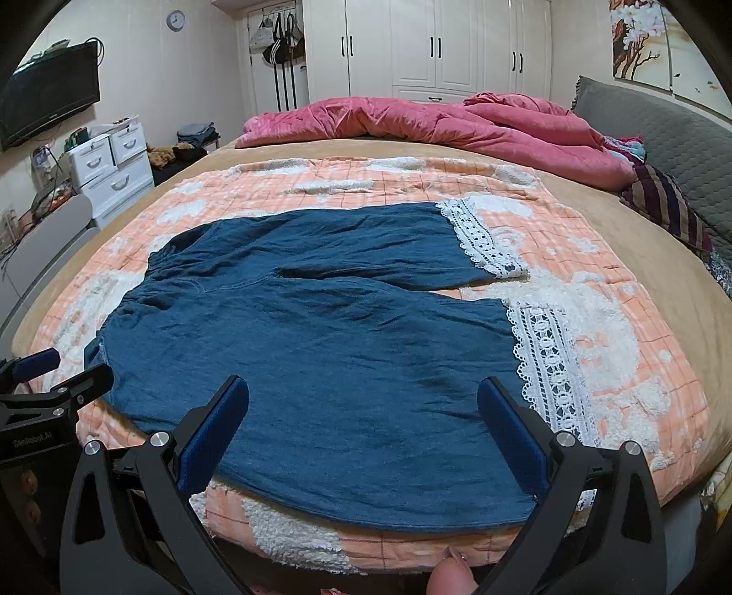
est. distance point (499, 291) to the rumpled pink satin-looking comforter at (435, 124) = 84.3 centimeters
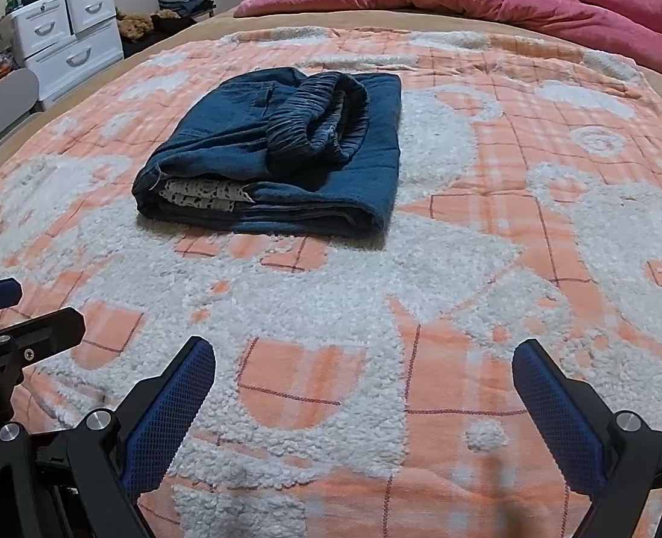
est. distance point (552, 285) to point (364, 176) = 14.1 centimeters
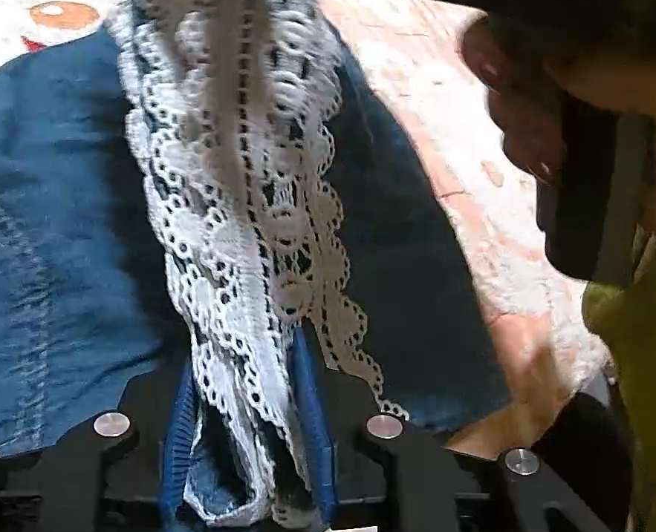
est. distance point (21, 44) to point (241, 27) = 12.0 centimeters
